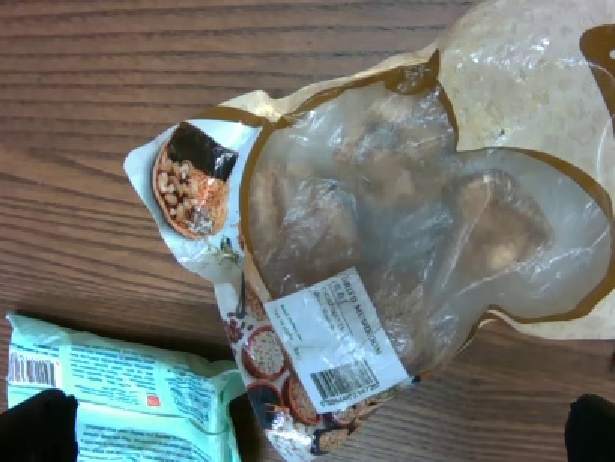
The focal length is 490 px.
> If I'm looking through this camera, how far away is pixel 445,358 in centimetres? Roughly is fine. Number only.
18
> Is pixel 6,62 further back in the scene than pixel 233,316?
yes
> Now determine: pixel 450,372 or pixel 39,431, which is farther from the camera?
pixel 450,372
